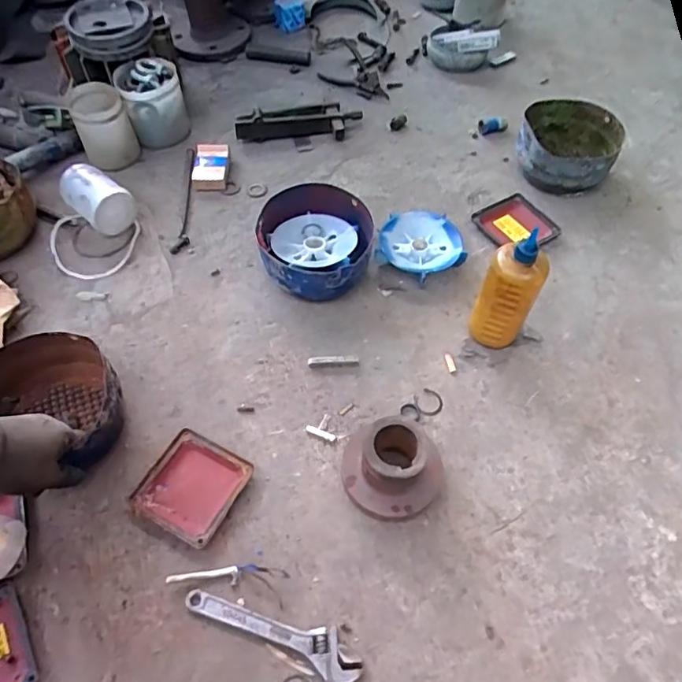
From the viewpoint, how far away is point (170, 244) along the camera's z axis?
2.933 ft

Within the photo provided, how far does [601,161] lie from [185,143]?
739 mm

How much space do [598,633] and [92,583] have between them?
54.9 cm

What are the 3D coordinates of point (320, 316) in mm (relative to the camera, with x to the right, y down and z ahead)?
(-31, -37, 811)

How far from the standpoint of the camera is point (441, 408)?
727mm

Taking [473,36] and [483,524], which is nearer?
[483,524]

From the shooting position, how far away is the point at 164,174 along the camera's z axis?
0.98 meters

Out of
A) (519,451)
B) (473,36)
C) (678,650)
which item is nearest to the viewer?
(678,650)

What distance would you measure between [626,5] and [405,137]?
83.3cm

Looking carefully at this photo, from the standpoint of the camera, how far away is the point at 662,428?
711 mm

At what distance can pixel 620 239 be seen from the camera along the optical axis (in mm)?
909

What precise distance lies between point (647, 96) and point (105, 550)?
51.93 inches

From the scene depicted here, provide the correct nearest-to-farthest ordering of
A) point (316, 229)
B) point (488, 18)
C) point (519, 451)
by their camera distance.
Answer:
point (519, 451), point (316, 229), point (488, 18)

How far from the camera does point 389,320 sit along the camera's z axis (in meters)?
0.81

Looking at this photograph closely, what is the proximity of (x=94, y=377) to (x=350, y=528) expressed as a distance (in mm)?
414

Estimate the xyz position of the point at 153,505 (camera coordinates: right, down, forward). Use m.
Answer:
(-0.224, 0.197, 0.647)

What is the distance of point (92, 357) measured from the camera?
735 millimetres

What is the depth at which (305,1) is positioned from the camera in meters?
1.21

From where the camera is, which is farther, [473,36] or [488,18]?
[488,18]

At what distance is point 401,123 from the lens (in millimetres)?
1065

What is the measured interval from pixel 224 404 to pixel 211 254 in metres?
0.28

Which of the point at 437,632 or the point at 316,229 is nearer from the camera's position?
the point at 437,632

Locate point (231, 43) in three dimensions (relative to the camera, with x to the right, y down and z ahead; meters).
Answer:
(-0.239, -0.653, 1.188)
